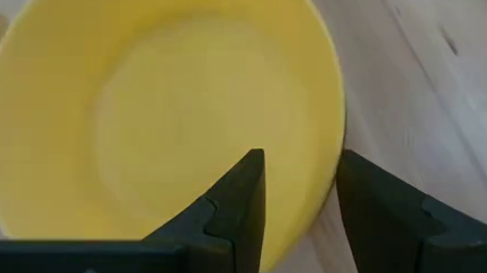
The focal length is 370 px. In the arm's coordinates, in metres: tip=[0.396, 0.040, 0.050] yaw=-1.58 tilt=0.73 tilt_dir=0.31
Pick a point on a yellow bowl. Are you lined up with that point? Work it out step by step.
Yellow bowl: pixel (165, 66)
Where the gripper would land if lowered straight down: (326, 183)
Error right in the picture: about -0.061 m
Error up in the picture: about 0.046 m
Picture right, in the arm's axes = (cos(yaw), sin(yaw)) = (cos(-1.58), sin(-1.58)) = (-0.009, -1.000)
Picture up, in the arm's axes = (-sin(yaw), cos(yaw)) = (1.000, -0.009)
Move = error right * picture right + error up * picture up = -0.061 * (-0.009, -1.000) + 0.046 * (1.000, -0.009) = (0.047, 0.061) m
Goal = tip + move = (0.396, 0.040) + (0.047, 0.061) = (0.443, 0.101) m
Distance to move = sqrt(0.047^2 + 0.061^2) = 0.077 m
Lined up (within 0.02 m)? 0.077 >= 0.02, so no
